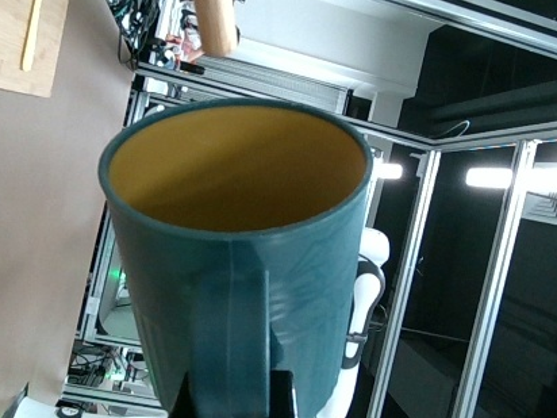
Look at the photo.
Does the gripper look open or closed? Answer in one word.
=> Closed
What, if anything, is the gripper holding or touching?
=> A teal mug, by its handle
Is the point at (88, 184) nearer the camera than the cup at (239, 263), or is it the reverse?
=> the cup at (239, 263)
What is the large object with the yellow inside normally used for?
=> Drinking beverages
